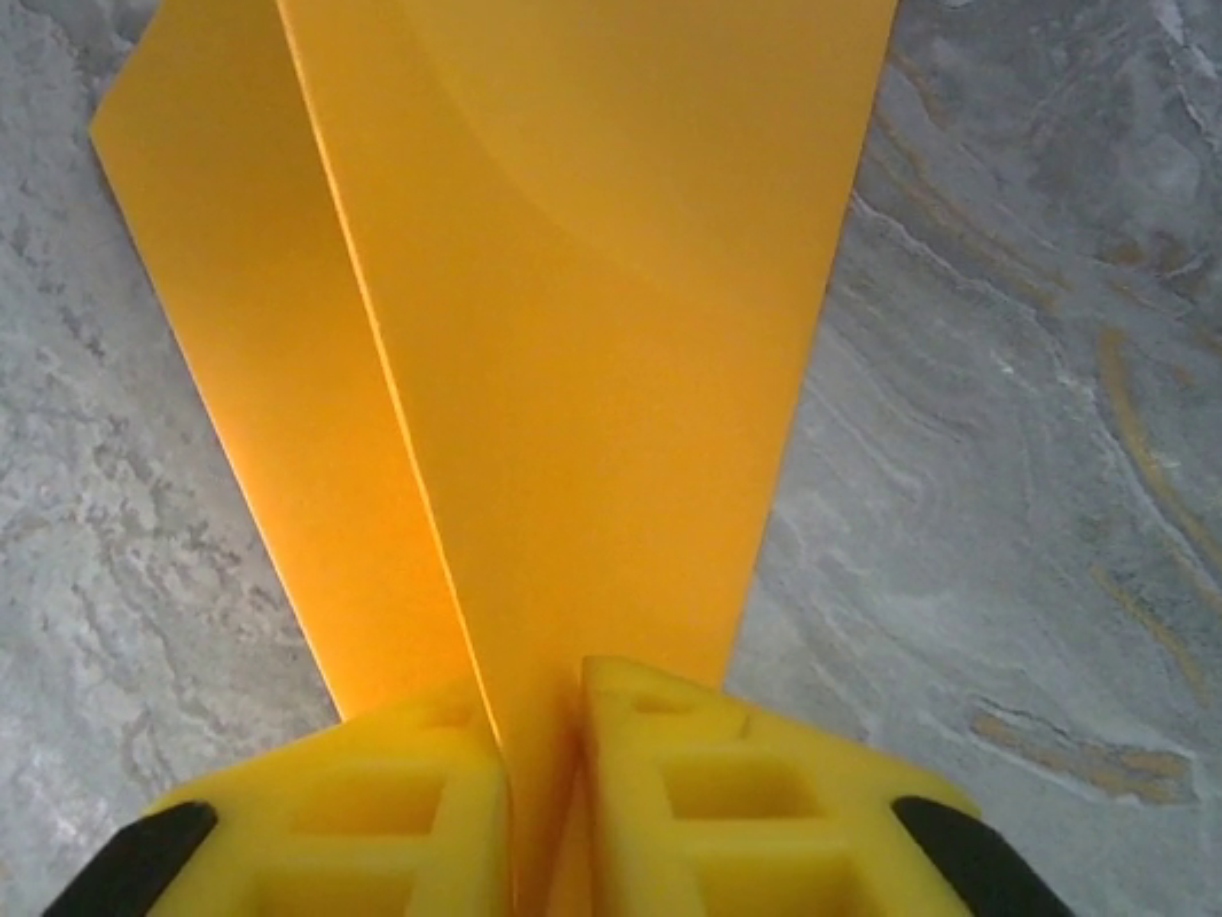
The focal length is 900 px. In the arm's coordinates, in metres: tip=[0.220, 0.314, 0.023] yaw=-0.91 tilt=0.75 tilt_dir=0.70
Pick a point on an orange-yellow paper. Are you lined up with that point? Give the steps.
Orange-yellow paper: at (578, 44)
Where the gripper would land if lowered straight down: (554, 706)
Error right in the image: about 0.005 m
Error up in the image: about 0.086 m
Image right, in the arm's axes = (cos(yaw), sin(yaw)) = (cos(-0.91), sin(-0.91)) = (0.614, -0.790)
Image up, in the arm's axes = (-sin(yaw), cos(yaw)) = (0.790, 0.614)
Move = error right * image right + error up * image up = 0.005 * (0.614, -0.790) + 0.086 * (0.790, 0.614) = (0.071, 0.049) m
New position = tip + move = (0.220, 0.314) + (0.071, 0.049) = (0.291, 0.363) m
Distance to move = sqrt(0.071^2 + 0.049^2) = 0.086 m
Lined up (within 0.02 m)? 0.086 >= 0.02, so no
